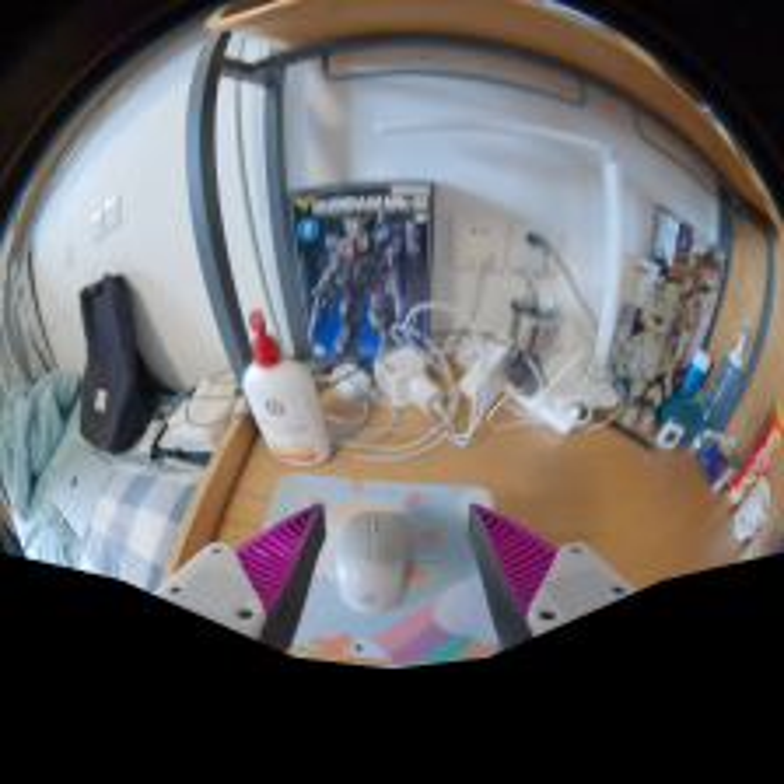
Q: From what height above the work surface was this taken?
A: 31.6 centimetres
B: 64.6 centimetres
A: A
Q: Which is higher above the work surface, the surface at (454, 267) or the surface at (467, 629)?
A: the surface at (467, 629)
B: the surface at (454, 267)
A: B
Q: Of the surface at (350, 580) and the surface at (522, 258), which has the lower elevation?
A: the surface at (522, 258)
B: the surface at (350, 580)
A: B
